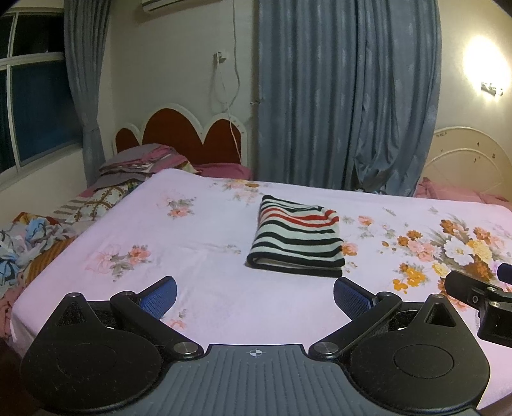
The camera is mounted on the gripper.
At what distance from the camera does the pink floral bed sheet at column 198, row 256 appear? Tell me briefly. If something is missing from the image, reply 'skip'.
55.7 centimeters, roughly.
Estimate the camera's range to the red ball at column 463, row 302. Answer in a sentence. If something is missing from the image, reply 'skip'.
skip
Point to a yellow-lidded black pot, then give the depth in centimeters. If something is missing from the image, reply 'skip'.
skip
